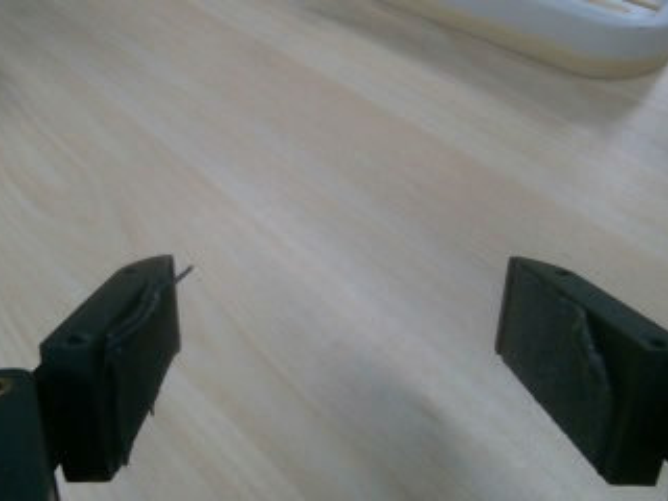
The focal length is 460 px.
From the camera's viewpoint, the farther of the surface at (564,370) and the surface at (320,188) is the surface at (320,188).
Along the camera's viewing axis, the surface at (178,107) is 219 mm out.
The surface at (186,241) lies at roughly 179 mm from the camera.
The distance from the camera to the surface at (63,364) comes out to 61 mm.
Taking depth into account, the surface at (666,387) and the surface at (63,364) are 87 mm apart.
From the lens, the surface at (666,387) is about 69 mm away.
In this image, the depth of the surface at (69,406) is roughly 63 mm.
